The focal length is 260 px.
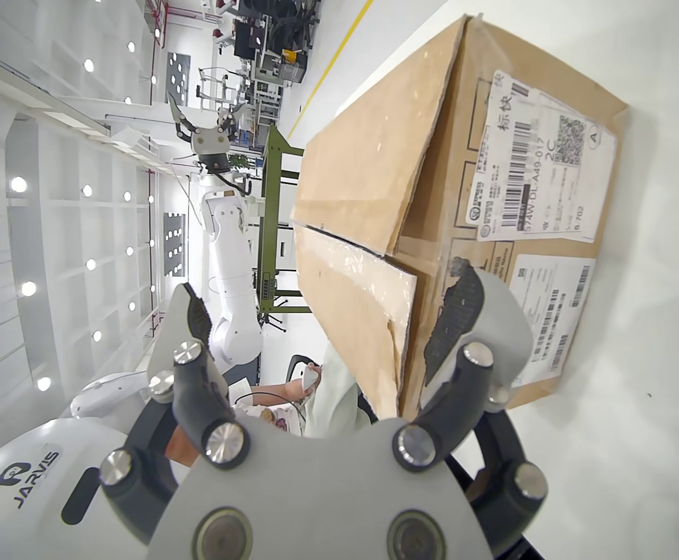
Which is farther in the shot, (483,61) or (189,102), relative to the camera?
(189,102)

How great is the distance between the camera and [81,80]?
156.95 inches

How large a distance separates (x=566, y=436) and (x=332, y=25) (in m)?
3.872

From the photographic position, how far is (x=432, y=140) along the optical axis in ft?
0.441

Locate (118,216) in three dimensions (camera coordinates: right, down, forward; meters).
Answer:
(-4.759, -1.242, 5.524)

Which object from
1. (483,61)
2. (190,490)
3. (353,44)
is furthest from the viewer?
(353,44)

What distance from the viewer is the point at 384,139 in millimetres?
163

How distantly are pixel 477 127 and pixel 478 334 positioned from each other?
11.0 centimetres

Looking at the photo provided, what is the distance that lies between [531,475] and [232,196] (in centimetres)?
60.5

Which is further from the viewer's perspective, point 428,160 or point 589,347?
point 589,347

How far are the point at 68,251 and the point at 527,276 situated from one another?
6.315 m

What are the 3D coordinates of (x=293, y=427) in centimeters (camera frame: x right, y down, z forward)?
(-12.2, 52.4, 83.7)

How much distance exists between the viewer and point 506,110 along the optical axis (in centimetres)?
12.7

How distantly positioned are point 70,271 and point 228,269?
576.0cm

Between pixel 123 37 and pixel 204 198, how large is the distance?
24.375 feet

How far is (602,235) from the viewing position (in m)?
0.178

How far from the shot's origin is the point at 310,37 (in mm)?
3454

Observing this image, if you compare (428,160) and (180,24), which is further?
(180,24)

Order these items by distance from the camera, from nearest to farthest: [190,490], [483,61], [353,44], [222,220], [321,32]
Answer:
1. [190,490]
2. [483,61]
3. [222,220]
4. [353,44]
5. [321,32]

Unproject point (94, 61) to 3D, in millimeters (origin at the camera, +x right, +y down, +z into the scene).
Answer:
(-4259, -3816, 4112)

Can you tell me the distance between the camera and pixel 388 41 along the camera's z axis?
162.7 centimetres

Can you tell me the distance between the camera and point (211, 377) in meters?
0.077

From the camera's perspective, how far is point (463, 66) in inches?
4.51
